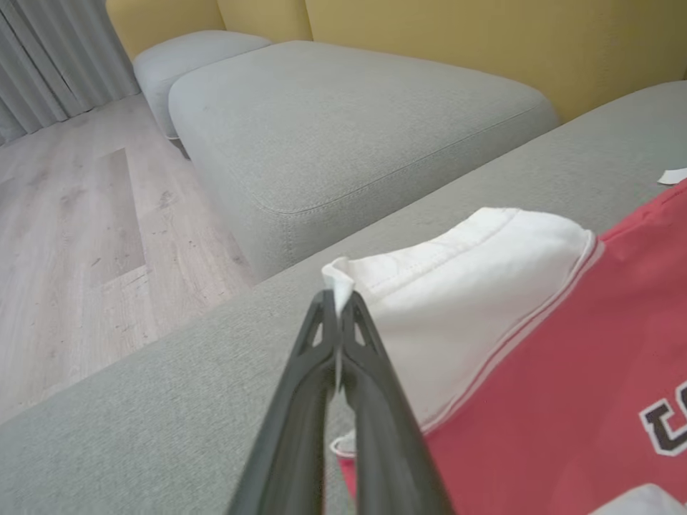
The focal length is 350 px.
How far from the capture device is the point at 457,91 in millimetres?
608

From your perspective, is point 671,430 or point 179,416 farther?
point 179,416

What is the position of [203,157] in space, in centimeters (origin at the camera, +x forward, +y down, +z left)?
(76.1, -21.9, 30.4)

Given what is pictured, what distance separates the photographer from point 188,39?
181.6 centimetres

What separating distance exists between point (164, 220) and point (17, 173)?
1.473 metres

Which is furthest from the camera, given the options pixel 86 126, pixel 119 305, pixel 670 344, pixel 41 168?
pixel 86 126

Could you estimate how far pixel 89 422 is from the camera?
23.9cm

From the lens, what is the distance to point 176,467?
0.196 m

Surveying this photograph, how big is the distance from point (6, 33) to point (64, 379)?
2.932m

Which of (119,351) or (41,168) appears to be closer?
(119,351)

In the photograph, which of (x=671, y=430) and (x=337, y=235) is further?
(x=337, y=235)

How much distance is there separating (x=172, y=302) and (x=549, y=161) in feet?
2.791

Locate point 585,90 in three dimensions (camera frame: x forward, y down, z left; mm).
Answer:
(616, -292, -423)

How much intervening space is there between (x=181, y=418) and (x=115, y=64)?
3.392 m

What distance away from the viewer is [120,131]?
2.098 metres

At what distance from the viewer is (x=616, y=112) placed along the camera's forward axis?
0.448 metres

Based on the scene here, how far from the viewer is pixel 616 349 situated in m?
0.187

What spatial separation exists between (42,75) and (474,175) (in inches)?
134.07

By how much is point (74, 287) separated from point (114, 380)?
0.948 meters

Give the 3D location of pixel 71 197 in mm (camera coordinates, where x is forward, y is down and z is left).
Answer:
(1494, -267, 1192)

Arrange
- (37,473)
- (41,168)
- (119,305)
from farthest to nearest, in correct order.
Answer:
1. (41,168)
2. (119,305)
3. (37,473)

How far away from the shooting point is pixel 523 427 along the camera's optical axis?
168 mm

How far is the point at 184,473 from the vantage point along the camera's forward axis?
0.192 metres
